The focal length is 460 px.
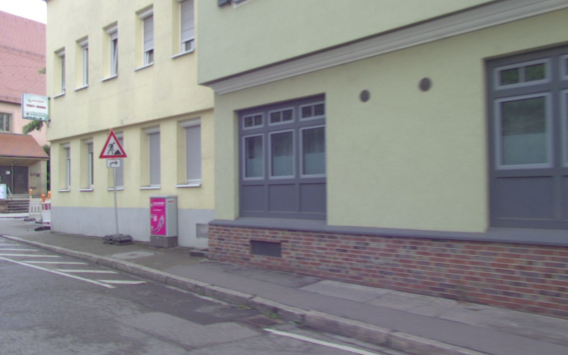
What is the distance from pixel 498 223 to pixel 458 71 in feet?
6.19

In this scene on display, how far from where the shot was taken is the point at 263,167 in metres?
8.89

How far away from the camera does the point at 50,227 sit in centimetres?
1695

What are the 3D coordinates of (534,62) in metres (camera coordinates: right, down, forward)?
(2.89, -1.30, 5.62)

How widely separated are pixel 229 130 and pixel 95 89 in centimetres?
643

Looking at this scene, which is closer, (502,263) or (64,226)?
(502,263)

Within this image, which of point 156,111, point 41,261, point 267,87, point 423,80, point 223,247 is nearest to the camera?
point 423,80

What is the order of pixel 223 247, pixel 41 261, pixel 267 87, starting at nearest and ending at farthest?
1. pixel 267 87
2. pixel 223 247
3. pixel 41 261

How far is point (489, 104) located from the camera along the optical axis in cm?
579

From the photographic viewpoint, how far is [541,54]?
554cm

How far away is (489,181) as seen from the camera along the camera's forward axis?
19.0 ft

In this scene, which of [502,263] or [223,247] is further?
[223,247]

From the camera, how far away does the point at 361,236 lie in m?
6.86

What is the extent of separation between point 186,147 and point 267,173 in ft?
11.7

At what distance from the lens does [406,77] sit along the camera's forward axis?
256 inches

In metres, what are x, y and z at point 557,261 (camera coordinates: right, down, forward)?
(2.93, 0.89, 5.23)

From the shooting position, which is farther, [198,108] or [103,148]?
[103,148]

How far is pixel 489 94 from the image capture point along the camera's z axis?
579cm

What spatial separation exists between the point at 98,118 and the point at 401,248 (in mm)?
10029

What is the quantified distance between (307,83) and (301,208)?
2008 millimetres

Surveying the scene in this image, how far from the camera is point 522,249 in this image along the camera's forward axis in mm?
5474

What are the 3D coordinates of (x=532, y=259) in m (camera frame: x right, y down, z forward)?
(2.75, 0.89, 5.38)

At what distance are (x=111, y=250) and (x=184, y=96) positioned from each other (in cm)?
405
